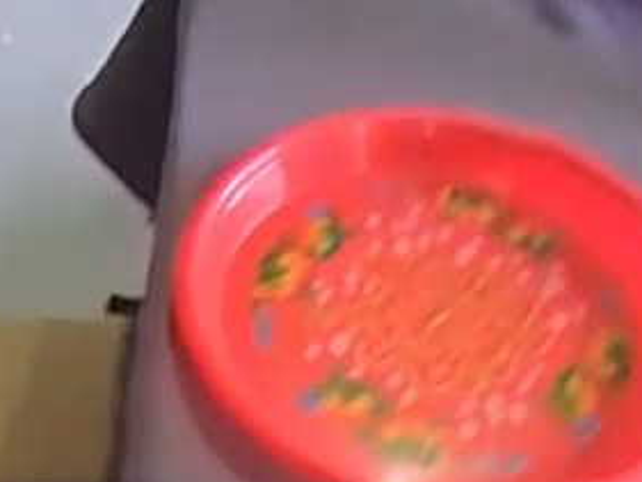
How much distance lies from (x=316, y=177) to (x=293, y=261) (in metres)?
0.061

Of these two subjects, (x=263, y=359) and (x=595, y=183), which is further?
(x=595, y=183)

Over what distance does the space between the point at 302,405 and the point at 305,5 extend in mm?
314

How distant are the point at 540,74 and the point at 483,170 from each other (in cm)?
12.7

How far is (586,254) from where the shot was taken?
62.2cm

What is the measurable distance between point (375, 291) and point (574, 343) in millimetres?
93

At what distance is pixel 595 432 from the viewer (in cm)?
53.9

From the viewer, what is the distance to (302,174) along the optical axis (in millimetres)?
643

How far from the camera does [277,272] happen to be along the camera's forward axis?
0.600 m

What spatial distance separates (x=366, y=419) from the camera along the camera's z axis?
54.4cm

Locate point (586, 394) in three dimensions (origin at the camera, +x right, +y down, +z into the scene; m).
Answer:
(0.116, 0.067, 0.564)

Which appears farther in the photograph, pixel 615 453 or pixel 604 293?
pixel 604 293

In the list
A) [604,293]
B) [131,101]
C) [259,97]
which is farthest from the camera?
[131,101]

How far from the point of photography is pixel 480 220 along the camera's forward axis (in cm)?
64.1

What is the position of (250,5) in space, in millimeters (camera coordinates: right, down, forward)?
(-42, -141, 768)

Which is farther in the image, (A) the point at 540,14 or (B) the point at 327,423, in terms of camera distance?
(A) the point at 540,14

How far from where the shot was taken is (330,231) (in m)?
0.614

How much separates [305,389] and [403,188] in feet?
0.462

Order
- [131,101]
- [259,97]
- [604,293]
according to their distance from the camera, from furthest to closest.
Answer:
1. [131,101]
2. [259,97]
3. [604,293]

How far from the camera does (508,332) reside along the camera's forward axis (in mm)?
581

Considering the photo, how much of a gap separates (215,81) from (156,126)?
0.159m

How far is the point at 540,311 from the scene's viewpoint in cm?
59.3

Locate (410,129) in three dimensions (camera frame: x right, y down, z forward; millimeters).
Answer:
(46, -57, 656)
